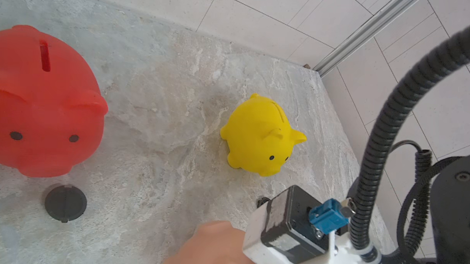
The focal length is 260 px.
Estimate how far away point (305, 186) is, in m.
0.533
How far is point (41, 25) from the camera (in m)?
0.313
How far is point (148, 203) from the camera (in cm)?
31.4
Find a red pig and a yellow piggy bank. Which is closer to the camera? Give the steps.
Red pig: pixel (32, 103), depth ≈ 19.3 cm
Yellow piggy bank: pixel (258, 133), depth ≈ 37.3 cm
Compare the depths: 19.3 < 37.3
Closer: red pig
